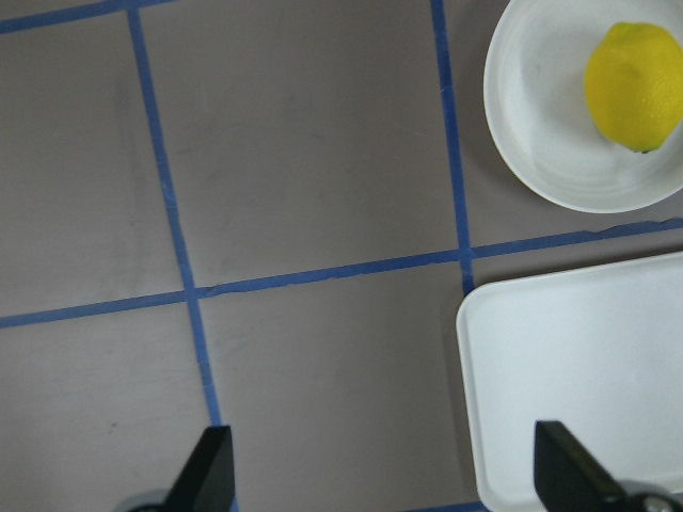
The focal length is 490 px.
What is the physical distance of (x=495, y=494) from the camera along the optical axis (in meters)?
0.457

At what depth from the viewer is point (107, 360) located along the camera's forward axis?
1.444 feet

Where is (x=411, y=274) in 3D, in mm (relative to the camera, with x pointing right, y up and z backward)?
(54, -19, -422)

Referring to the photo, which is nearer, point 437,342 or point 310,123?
point 310,123

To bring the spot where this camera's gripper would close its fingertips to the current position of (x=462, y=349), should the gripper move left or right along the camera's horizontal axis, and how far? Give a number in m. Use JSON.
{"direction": "right", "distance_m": 0.089}

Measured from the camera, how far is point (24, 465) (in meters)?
0.461

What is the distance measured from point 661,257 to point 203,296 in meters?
0.391

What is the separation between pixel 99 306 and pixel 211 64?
228 mm

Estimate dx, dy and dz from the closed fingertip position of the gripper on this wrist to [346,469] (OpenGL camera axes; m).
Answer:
(-0.012, -0.142, -0.298)

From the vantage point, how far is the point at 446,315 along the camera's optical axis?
1.407ft

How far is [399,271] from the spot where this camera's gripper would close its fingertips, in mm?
268

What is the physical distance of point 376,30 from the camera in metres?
0.386

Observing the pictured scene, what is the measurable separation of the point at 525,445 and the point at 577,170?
9.79 inches

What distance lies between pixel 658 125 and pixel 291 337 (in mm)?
325

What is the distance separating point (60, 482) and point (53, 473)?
11 millimetres

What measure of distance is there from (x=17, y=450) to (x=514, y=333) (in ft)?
1.541

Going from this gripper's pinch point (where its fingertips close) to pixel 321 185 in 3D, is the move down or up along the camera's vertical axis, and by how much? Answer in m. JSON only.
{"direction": "up", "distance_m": 0.116}

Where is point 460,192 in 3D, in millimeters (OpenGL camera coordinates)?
(93, 50, -409)

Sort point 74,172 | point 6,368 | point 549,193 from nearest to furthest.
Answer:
1. point 549,193
2. point 74,172
3. point 6,368

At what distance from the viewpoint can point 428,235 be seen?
41.6 cm

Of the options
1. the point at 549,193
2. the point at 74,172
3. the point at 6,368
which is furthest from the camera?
the point at 6,368

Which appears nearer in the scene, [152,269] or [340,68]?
[340,68]

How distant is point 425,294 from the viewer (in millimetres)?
425

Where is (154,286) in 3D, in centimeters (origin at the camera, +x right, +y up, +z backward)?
(-16.8, -2.9, -42.7)

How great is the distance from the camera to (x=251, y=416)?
1.472 feet

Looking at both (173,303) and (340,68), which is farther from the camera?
(173,303)

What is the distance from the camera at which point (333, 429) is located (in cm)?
45.0
